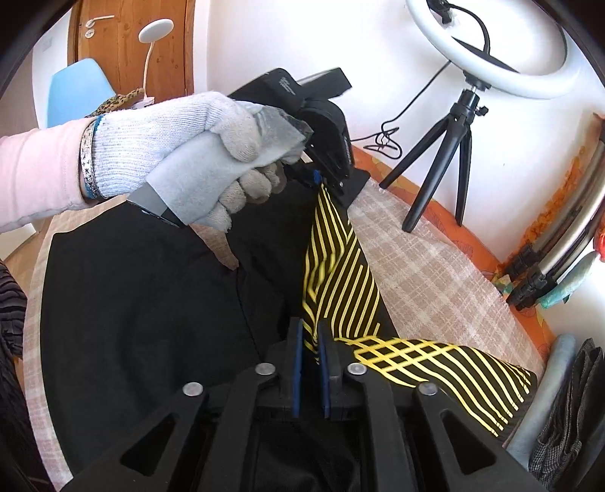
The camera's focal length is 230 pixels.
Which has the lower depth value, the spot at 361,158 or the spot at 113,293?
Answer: the spot at 113,293
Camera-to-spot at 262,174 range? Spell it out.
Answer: sixteen centimetres
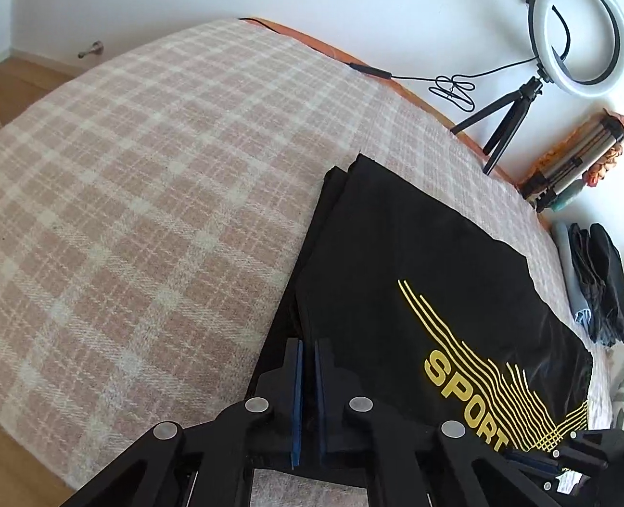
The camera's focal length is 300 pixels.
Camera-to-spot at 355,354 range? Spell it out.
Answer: fifteen centimetres
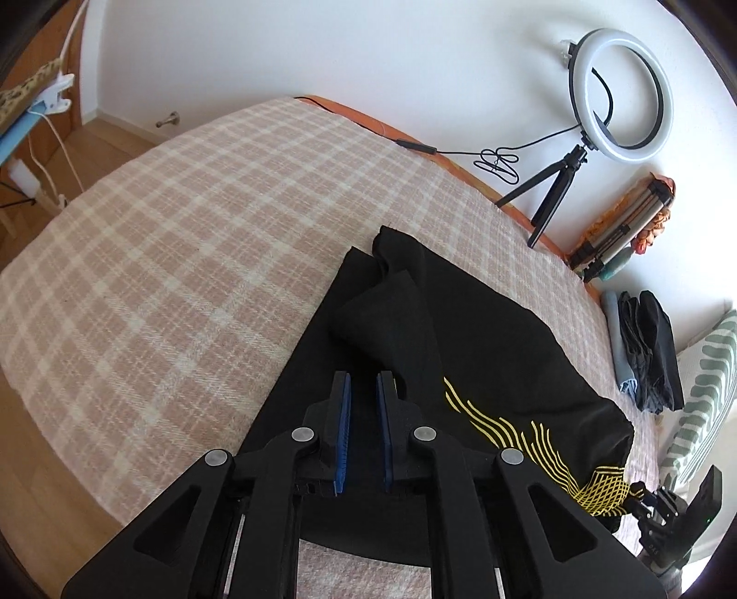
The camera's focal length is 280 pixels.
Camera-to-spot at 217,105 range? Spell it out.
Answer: fifty-four centimetres
